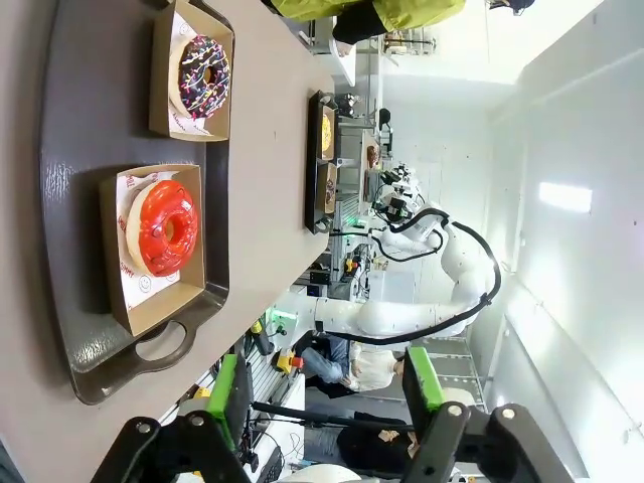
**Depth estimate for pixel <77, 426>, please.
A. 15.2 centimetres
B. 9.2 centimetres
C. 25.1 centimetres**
C

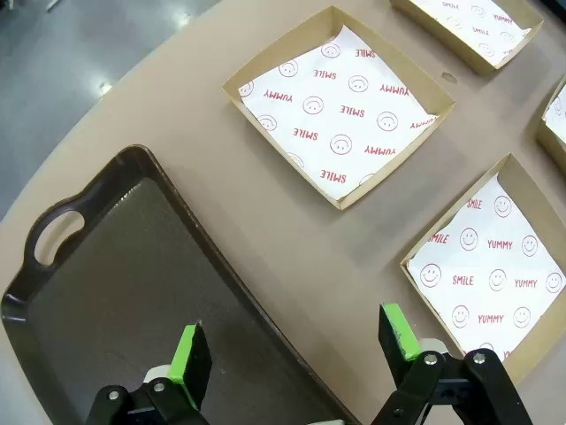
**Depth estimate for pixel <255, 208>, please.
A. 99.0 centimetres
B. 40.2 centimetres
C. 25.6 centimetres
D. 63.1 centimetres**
C

